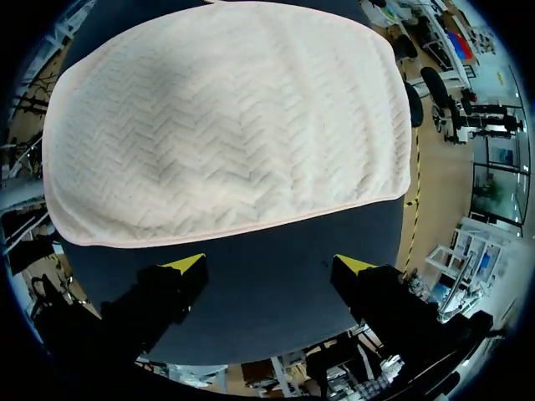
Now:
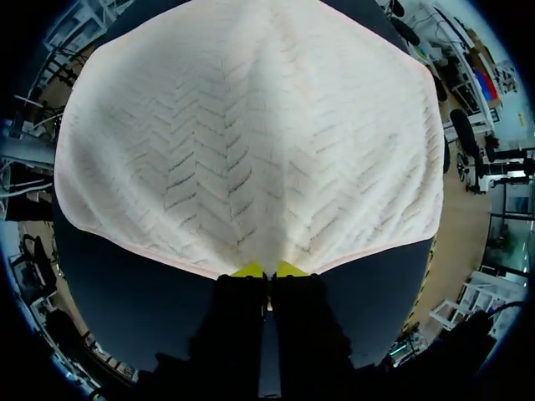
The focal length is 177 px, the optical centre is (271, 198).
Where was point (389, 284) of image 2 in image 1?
[369, 235]
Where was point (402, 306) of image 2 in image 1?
[387, 253]
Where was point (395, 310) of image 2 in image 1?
[381, 257]
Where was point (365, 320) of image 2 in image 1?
hidden
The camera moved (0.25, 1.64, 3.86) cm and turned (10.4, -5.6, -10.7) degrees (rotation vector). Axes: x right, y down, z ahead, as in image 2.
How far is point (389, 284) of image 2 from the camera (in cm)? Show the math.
In image 1: (369, 235)
Lens distortion: too large to triangulate
Estimated depth ≈ 19.1 cm
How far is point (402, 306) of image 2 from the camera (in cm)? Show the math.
In image 1: (387, 253)
Lens distortion: too large to triangulate
Estimated depth ≈ 19.9 cm
